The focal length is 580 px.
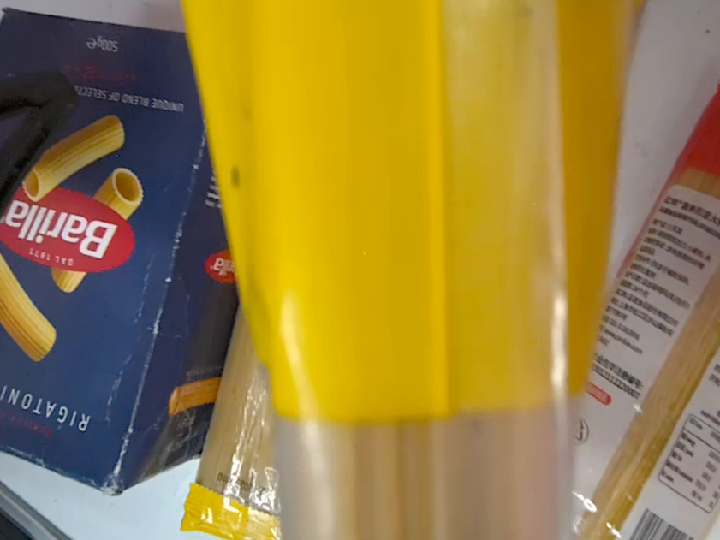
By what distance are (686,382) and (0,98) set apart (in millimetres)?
275

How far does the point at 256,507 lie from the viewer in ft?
0.972

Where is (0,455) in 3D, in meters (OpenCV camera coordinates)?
(-0.213, 0.101, 0.381)

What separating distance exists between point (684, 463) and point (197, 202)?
0.239 metres

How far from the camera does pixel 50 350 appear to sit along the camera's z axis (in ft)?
0.959

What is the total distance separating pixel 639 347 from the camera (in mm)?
247

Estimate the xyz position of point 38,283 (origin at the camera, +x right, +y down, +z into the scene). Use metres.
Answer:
(-0.154, 0.004, 0.296)

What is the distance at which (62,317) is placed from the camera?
0.954 ft

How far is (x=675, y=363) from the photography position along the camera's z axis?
242 mm

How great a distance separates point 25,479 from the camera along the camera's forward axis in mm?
373

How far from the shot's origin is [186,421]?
0.299 meters

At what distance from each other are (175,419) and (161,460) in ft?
0.064

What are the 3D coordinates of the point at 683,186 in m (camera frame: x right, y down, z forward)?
(0.150, -0.036, 0.251)

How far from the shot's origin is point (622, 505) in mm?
245

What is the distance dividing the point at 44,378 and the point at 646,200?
0.987 ft

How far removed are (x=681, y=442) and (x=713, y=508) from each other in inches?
1.24

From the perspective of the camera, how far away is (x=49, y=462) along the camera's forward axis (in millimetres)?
283
